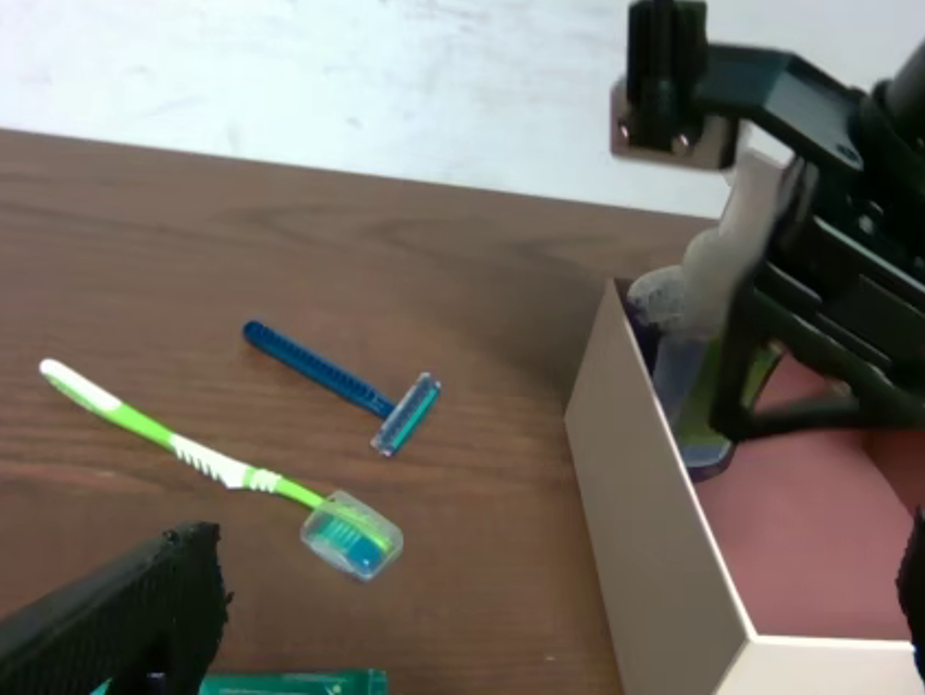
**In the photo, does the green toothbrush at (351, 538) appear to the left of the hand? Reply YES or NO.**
YES

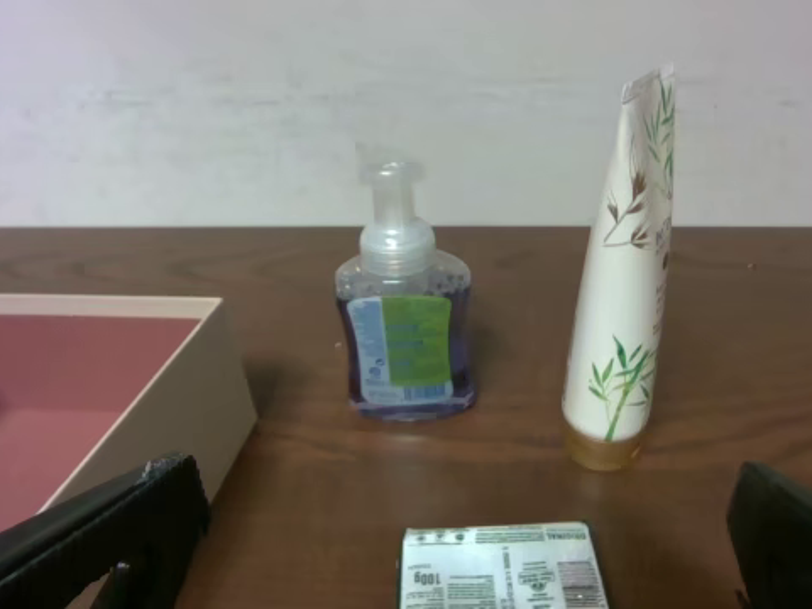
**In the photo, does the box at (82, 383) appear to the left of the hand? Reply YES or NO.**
YES

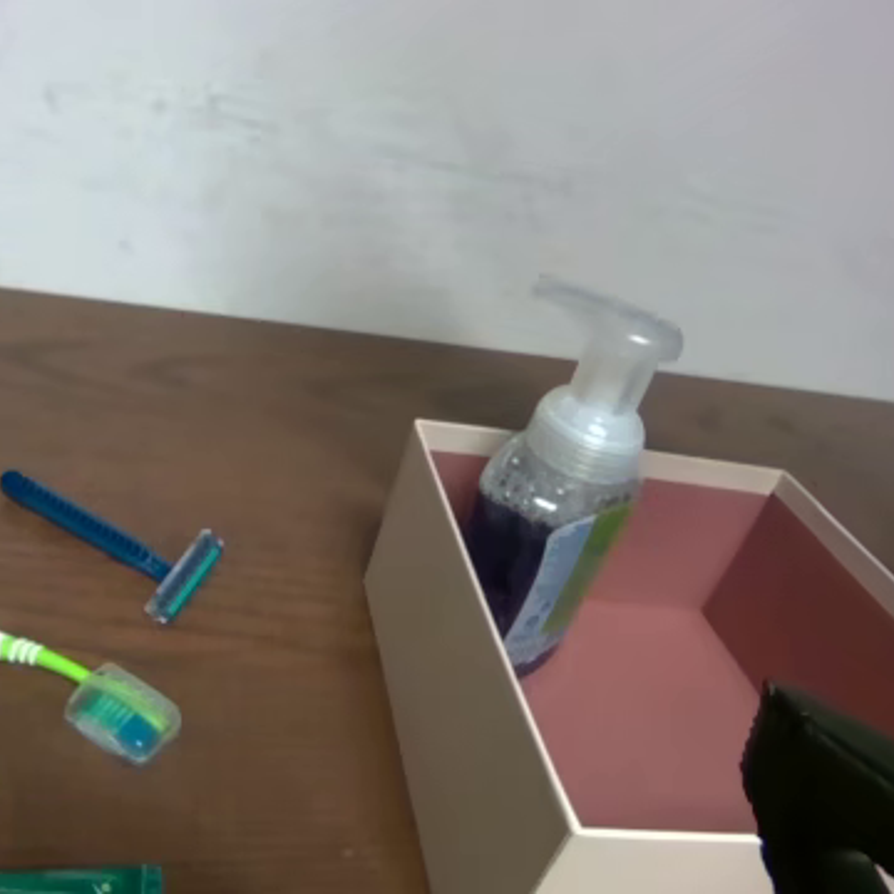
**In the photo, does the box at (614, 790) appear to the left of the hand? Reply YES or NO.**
NO

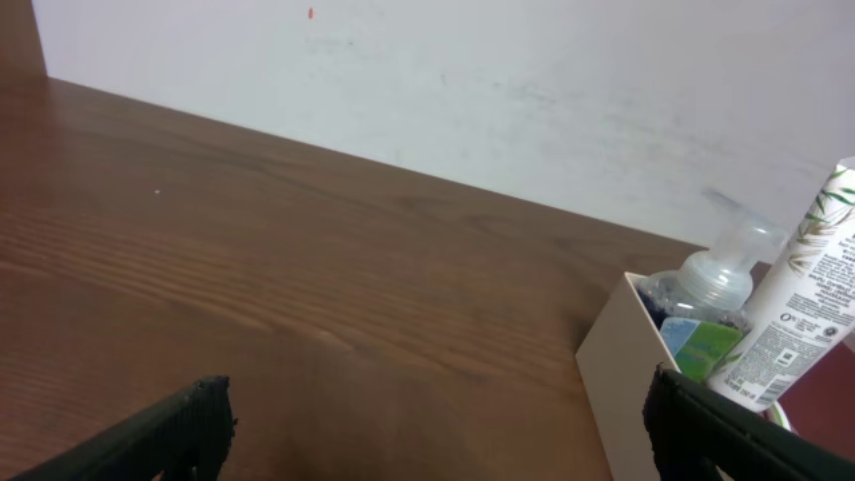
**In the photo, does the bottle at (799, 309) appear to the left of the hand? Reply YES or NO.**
NO

